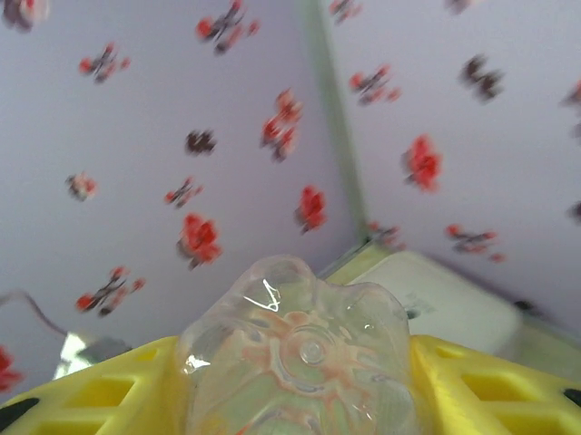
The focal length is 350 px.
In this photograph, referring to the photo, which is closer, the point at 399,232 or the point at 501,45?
the point at 501,45

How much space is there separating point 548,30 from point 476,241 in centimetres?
36.4

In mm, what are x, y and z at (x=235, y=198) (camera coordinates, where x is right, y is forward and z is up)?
(-118, 728, 41)

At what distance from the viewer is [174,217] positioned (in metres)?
0.671

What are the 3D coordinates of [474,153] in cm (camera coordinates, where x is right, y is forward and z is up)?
(29.4, 57.1, 10.5)

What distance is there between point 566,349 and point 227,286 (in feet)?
2.034

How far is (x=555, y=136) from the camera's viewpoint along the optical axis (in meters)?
0.461

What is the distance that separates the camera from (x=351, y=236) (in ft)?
3.102

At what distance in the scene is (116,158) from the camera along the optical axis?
23.13 inches

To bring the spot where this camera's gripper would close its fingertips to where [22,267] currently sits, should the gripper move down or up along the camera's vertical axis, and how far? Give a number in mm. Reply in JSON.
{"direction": "down", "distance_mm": 43}

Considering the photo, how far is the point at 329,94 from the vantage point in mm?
754

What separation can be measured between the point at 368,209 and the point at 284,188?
0.236 m

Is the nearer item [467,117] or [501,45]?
[501,45]

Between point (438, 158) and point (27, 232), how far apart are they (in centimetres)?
69.5

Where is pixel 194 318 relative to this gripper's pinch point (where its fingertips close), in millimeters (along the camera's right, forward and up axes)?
(-213, 666, -180)

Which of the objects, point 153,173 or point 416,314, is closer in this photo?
point 416,314

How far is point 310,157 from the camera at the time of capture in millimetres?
797

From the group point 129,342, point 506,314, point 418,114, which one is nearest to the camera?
point 506,314

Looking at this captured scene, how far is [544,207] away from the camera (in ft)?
1.708

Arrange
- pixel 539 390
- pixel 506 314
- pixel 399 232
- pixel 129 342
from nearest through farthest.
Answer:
1. pixel 539 390
2. pixel 506 314
3. pixel 129 342
4. pixel 399 232

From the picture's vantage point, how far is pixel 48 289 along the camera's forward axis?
1.931 ft

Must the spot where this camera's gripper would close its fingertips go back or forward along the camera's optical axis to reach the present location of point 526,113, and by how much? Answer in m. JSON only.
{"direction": "forward", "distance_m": 0.384}

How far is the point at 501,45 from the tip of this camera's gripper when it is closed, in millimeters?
527

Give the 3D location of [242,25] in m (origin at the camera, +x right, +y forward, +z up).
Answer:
(-0.090, 0.632, 0.347)

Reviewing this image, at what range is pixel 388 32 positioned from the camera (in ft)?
1.916

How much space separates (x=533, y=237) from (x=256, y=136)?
20.50 inches

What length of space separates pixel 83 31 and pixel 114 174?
217 mm
